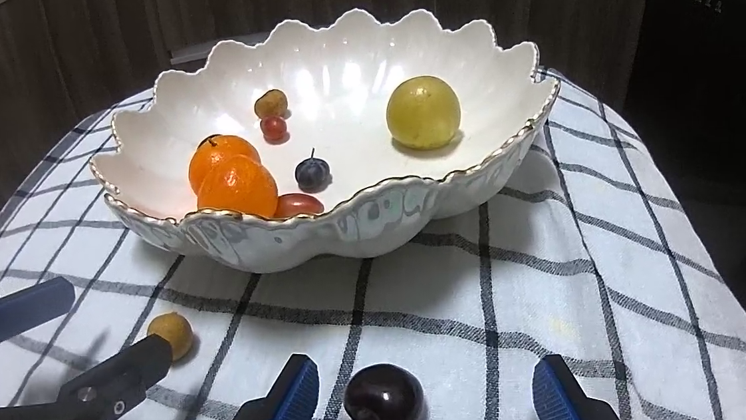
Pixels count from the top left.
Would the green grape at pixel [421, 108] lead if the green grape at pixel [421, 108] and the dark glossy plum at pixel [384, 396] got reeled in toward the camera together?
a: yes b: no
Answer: b
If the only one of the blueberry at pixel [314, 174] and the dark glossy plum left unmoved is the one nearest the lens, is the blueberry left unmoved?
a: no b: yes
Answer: a
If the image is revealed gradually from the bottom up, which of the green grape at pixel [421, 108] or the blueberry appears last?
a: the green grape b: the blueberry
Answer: a
